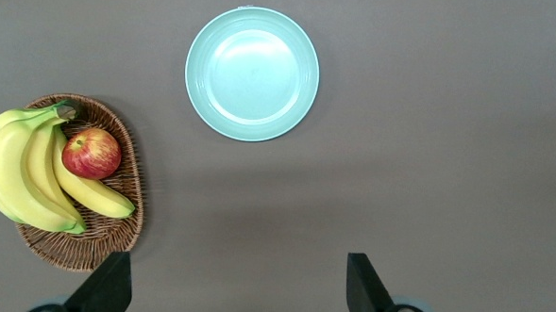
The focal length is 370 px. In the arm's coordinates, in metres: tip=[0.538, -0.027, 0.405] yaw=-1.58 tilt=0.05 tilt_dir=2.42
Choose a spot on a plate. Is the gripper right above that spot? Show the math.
Plate: pixel (251, 66)
Going straight down, the gripper lands at: (265, 130)
Offset right in the image ≈ -0.019 m
Offset up in the image ≈ 0.097 m
Image right, in the arm's axes = (cos(yaw), sin(yaw)) = (cos(-1.58), sin(-1.58)) = (-0.009, -1.000)
Image up, in the arm's axes = (-sin(yaw), cos(yaw)) = (1.000, -0.009)
Move = offset right * image right + offset up * image up = -0.019 * (-0.009, -1.000) + 0.097 * (1.000, -0.009) = (0.097, 0.018) m
New position = tip + move = (0.538, -0.027) + (0.097, 0.018) = (0.635, -0.009) m
Length of the move = sqrt(0.097^2 + 0.018^2) = 0.099 m
Lined up (within 0.02 m)? 0.099 >= 0.02, so no
